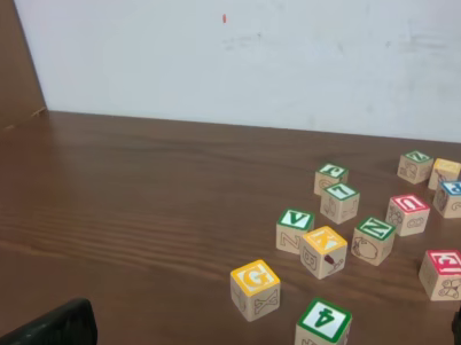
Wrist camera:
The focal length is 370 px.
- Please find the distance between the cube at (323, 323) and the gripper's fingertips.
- 0.18 meters
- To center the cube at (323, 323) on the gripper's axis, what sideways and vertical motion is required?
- right 0.04 meters / down 0.12 meters
